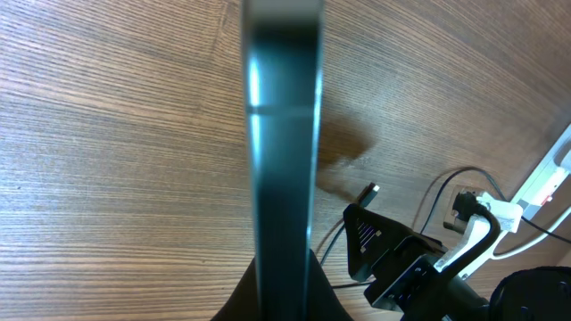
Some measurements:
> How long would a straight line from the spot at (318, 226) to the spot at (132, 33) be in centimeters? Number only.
26.2
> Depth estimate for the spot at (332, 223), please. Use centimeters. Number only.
34.8
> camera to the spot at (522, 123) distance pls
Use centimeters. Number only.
39.3
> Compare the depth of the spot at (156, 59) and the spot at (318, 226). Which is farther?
spot at (318, 226)
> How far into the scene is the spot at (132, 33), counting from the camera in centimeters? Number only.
19.1
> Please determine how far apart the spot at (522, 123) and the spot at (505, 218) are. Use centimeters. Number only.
23.8
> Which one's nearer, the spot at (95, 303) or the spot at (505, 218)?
spot at (505, 218)
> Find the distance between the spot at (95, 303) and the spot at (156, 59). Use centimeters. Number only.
24.4
